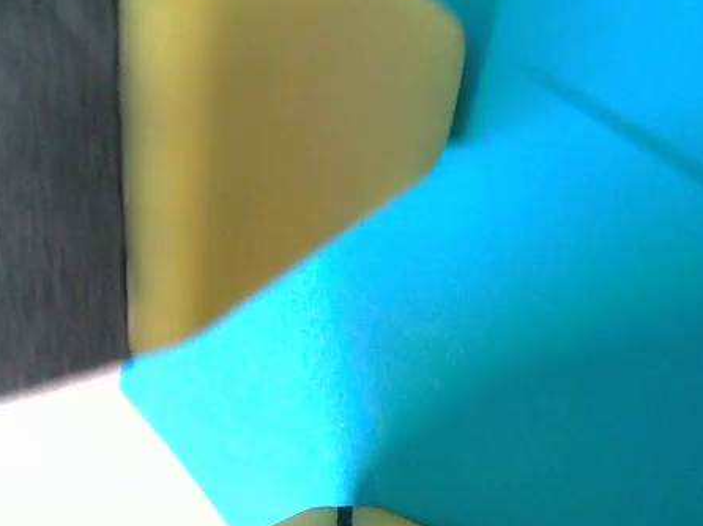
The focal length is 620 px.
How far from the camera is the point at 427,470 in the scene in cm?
8.1

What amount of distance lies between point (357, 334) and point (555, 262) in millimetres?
30

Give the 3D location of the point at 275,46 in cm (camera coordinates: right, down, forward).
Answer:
(-0.5, -1.4, 4.1)

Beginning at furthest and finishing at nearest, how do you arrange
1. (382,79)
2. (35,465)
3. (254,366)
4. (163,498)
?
(35,465), (163,498), (254,366), (382,79)

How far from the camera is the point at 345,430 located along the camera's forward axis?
89mm

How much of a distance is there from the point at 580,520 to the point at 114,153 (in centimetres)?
6.1

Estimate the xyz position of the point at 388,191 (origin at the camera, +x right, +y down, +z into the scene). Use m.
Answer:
(0.004, -0.007, 0.061)

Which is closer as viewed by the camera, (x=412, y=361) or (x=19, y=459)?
(x=412, y=361)

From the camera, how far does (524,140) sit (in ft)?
0.21

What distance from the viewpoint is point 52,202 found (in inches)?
1.52

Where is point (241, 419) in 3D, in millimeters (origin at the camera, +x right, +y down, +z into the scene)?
(-19, 27, 105)

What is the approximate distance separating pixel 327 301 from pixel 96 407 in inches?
3.30

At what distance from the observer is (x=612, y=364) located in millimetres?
62

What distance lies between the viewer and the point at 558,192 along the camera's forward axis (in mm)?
63

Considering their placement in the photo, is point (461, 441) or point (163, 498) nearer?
point (461, 441)

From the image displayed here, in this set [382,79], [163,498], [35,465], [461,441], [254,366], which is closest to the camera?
[382,79]

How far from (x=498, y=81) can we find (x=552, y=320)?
2.5cm

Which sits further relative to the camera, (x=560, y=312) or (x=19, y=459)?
(x=19, y=459)

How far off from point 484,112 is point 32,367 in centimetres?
4.9

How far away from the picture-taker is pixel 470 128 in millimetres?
68

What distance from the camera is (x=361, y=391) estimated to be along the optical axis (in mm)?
86

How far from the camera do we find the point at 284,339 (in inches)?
3.70
